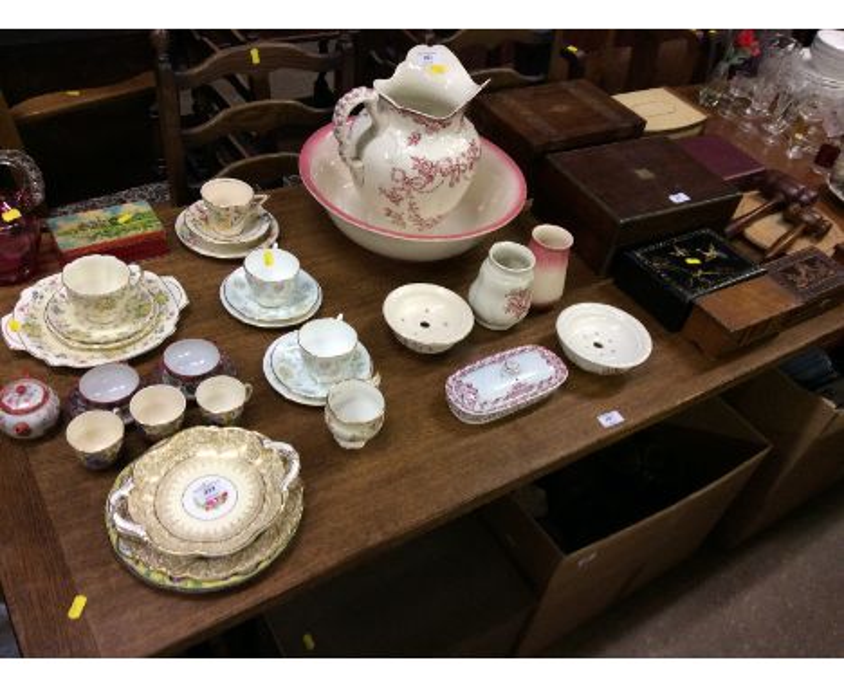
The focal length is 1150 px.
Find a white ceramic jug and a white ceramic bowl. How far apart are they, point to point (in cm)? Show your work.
White ceramic jug: at (412, 139), depth: about 177.8 cm
White ceramic bowl: at (435, 244), depth: about 187.5 cm
Difference in the image plane: about 15.8 cm
Depth difference = 187.5 - 177.8 = 9.7 cm
Straight-line distance = sqrt(difference in the image plane^2 + depth difference^2) = sqrt(15.8^2 + 9.7^2) = 18.5 cm
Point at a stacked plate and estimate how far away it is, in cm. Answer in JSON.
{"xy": [206, 509], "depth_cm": 154.7}
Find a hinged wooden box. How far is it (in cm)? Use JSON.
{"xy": [630, 195], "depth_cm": 195.4}
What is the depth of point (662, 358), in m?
1.854
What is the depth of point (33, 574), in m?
1.496
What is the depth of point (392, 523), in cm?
158.1
